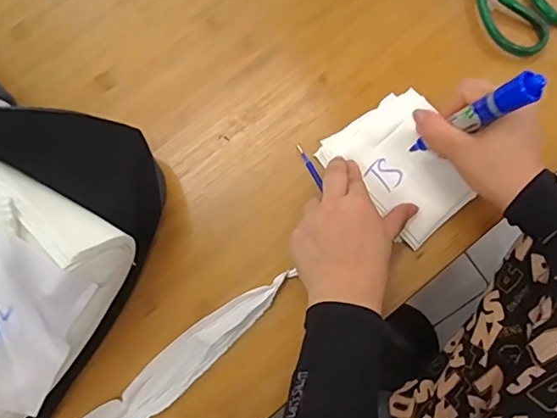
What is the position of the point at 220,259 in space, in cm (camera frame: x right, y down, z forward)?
(-5.1, 4.4, 45.0)

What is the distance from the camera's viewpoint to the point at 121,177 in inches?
16.05

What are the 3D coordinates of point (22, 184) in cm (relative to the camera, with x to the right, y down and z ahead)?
(-17.7, -1.6, 36.8)

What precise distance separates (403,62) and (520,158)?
173 mm

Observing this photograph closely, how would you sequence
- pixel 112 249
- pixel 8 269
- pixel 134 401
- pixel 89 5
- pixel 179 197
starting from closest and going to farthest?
pixel 8 269 < pixel 112 249 < pixel 134 401 < pixel 179 197 < pixel 89 5

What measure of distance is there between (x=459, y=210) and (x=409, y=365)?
0.23 metres

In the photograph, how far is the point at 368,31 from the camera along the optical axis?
0.50 meters

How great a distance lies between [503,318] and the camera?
0.43 meters

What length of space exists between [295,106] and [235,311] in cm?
19.7

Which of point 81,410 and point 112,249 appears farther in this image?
point 81,410

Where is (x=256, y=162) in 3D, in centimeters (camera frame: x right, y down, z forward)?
(-1.9, -4.2, 47.2)

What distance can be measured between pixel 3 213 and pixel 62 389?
13.9 cm

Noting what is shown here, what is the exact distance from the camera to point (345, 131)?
0.47 metres

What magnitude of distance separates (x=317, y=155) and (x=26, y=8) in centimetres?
33.2

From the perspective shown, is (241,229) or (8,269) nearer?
(8,269)

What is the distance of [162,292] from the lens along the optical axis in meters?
0.45

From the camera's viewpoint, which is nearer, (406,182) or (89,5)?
(406,182)

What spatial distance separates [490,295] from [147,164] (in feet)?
1.06

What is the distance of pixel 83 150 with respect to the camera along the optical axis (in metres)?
0.40

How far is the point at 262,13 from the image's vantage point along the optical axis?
508 mm

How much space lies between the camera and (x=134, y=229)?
403mm

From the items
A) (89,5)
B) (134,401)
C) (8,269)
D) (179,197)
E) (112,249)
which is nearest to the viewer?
(8,269)

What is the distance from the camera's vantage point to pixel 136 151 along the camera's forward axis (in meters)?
0.43
